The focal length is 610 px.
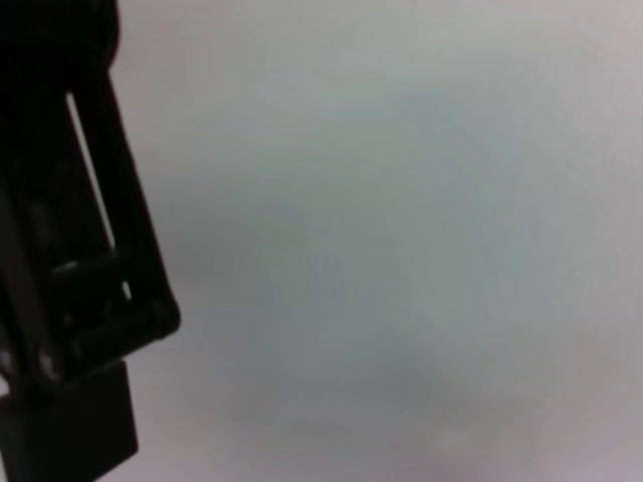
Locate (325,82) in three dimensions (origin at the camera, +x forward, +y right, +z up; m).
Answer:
(0.247, 0.004, 0.065)

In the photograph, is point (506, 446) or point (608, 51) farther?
point (608, 51)

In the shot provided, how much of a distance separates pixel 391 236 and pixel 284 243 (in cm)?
3.9

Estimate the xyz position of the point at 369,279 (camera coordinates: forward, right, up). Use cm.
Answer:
(21.8, 1.9, -1.2)

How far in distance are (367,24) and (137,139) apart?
10.5 centimetres

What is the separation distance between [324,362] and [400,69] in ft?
0.389

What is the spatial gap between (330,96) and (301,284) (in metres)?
0.078

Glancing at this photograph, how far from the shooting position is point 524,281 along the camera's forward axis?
20.8 centimetres

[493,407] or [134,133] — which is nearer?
[493,407]

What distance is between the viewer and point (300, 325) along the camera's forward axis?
216 millimetres

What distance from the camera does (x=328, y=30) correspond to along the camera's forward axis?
0.254 meters

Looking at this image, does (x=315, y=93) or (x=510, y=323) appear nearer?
(x=510, y=323)

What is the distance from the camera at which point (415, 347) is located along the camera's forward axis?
20.7cm

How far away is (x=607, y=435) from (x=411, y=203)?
9.8 centimetres

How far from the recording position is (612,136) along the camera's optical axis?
0.220 metres

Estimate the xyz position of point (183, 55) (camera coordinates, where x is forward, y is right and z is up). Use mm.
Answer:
(262, -56, 81)

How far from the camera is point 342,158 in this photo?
0.235 m

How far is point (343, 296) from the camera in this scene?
0.712 feet

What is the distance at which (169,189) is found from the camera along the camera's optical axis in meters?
0.243

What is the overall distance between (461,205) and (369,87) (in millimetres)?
61

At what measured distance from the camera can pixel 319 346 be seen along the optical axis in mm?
213
